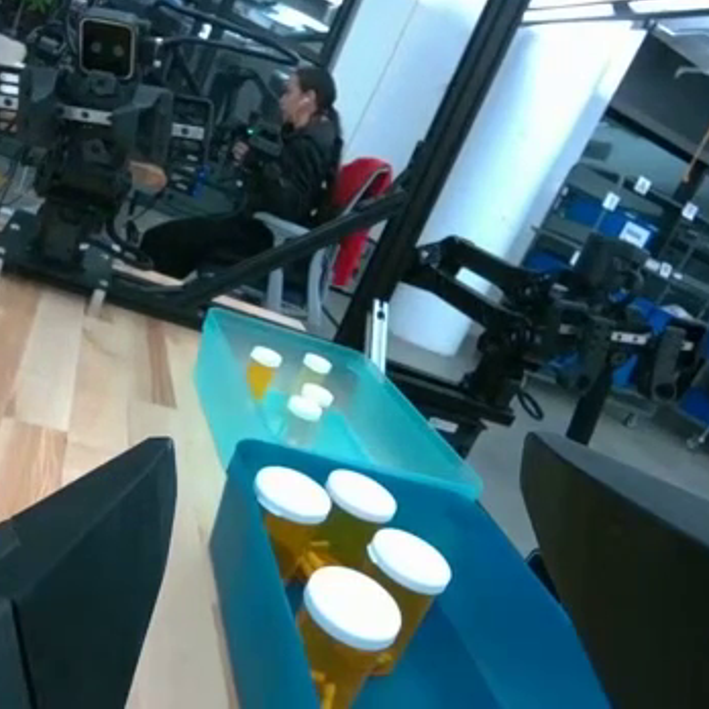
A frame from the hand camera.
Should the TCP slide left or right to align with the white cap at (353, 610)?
Right, no doubt.
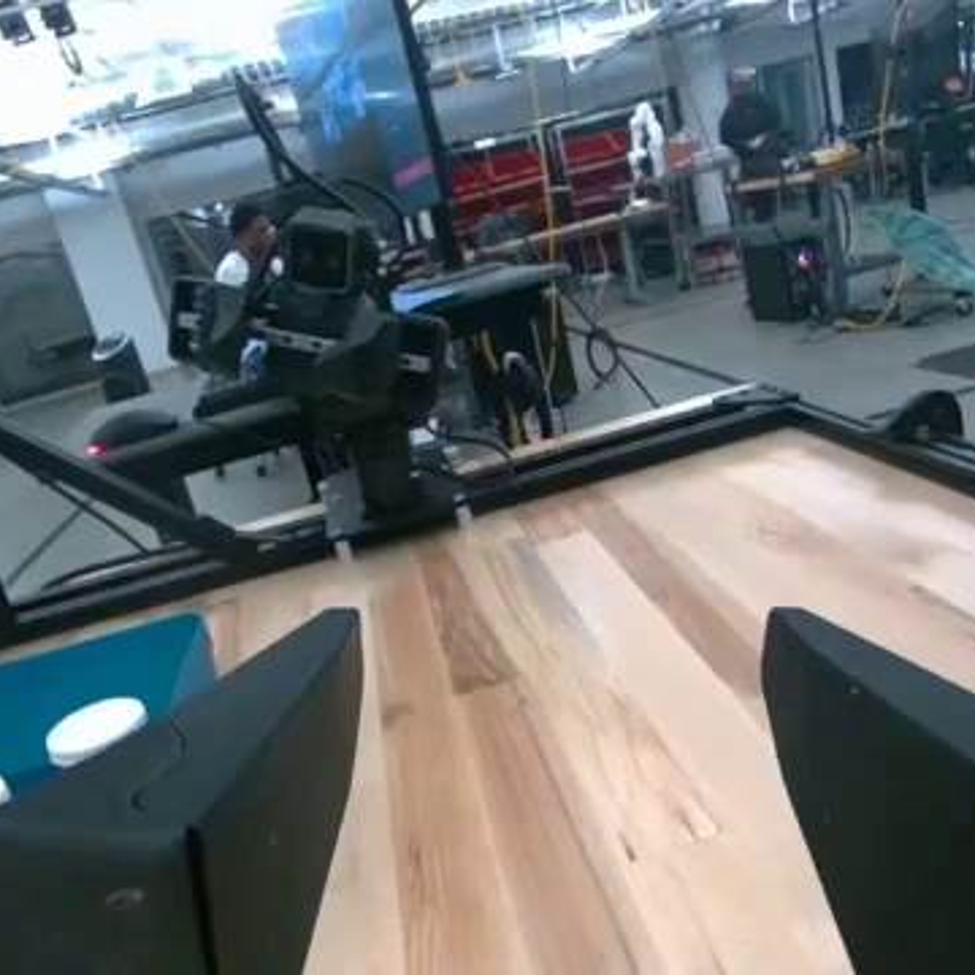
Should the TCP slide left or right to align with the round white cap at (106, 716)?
Left, no doubt.
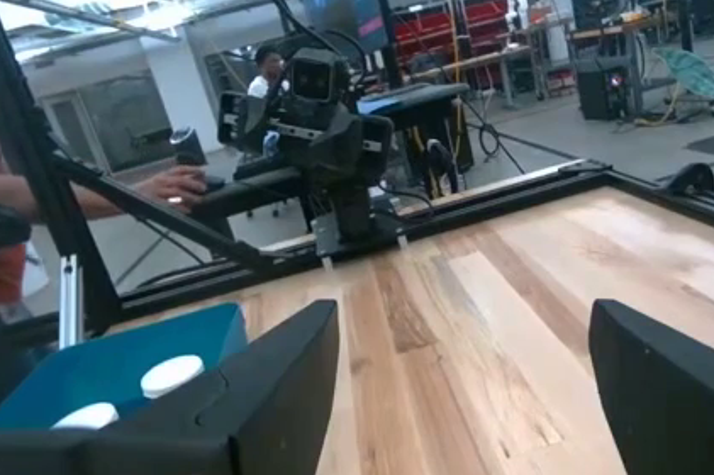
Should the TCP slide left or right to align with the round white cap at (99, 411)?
Left, no doubt.
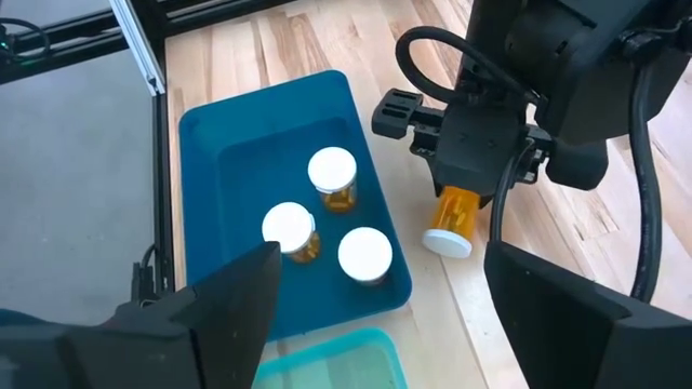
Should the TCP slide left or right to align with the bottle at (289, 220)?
Left, no doubt.
